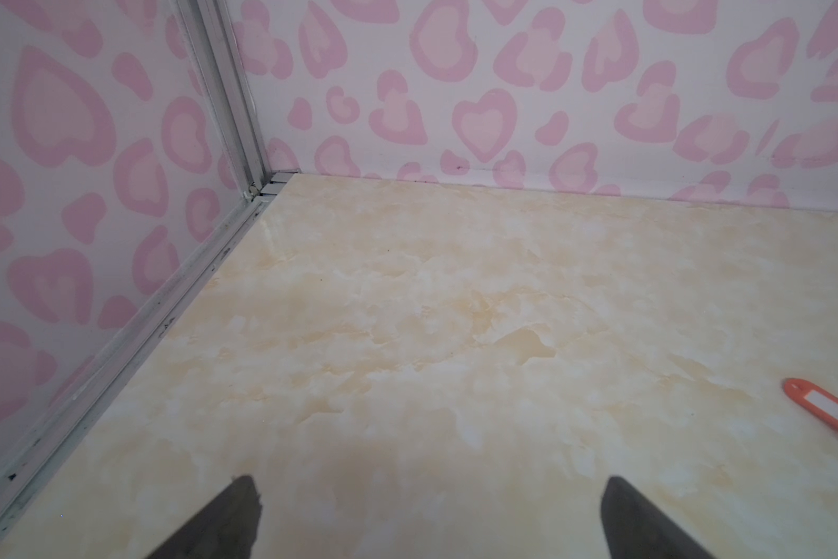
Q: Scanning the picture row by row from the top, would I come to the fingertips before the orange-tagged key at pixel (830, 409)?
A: No.
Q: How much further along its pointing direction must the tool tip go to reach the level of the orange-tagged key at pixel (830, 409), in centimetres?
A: 10.3 cm or so.
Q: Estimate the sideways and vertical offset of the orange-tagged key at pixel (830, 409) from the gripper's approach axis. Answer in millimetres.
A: Go 256 mm to the right and 71 mm down.
